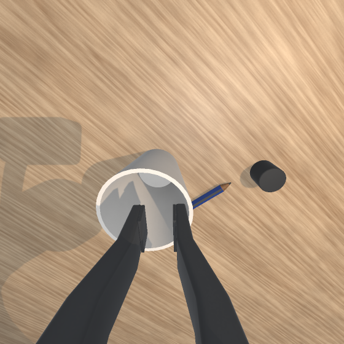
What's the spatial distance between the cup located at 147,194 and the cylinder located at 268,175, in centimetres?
13.4 centimetres
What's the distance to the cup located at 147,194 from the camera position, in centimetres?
21.2 centimetres
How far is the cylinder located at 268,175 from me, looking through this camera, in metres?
0.194 metres
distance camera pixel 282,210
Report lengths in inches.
9.5 inches
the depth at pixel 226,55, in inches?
7.0 inches
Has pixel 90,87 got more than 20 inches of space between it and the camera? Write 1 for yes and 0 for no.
0
